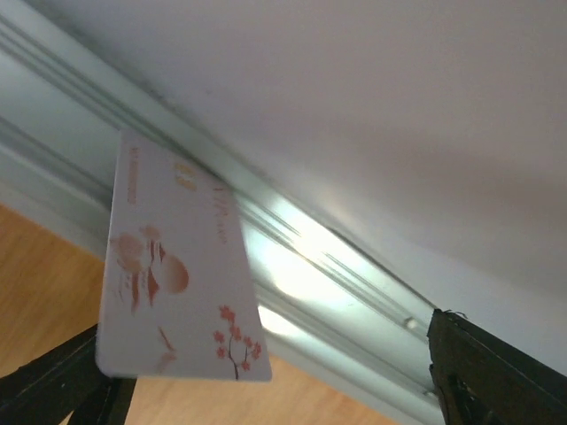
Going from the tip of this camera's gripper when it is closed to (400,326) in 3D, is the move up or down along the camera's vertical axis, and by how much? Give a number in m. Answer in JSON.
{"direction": "down", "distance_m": 0.028}

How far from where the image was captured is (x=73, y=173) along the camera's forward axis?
0.420 feet

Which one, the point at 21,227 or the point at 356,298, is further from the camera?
the point at 356,298

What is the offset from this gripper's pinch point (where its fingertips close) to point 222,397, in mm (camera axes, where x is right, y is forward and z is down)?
(-19, 14, 25)

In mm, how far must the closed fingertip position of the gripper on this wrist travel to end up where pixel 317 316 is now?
76

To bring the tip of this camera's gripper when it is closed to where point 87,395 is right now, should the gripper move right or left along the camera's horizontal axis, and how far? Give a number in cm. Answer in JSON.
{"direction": "left", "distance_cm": 4.1}

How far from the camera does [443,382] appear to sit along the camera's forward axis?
0.286ft

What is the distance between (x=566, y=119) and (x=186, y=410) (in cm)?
18.9

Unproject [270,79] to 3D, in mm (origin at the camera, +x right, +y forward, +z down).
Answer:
(-4, 147, -55)

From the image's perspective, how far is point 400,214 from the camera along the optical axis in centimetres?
17.3

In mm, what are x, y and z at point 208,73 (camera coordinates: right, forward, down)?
(-29, 139, -55)

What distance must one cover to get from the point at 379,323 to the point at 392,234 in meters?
0.047

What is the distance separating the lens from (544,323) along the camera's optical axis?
194mm

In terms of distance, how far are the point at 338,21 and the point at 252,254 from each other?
4.18 inches

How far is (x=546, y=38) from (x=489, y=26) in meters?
0.023

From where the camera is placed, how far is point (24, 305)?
8.9 cm

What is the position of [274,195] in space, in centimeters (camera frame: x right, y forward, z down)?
(-0.3, 15.4, -0.7)

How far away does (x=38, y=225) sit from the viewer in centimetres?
8.7

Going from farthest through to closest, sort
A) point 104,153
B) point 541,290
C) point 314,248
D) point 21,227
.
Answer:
1. point 541,290
2. point 314,248
3. point 104,153
4. point 21,227

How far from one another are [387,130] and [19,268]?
14.7 centimetres

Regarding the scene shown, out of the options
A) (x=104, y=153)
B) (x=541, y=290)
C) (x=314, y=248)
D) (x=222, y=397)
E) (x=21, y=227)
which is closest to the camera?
(x=21, y=227)

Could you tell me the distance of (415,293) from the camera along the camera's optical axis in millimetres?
187

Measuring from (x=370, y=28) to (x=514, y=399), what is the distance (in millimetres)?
140

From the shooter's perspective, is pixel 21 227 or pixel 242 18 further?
pixel 242 18

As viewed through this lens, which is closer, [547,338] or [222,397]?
[222,397]

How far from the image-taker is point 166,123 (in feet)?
0.447

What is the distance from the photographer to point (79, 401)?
2.74 inches
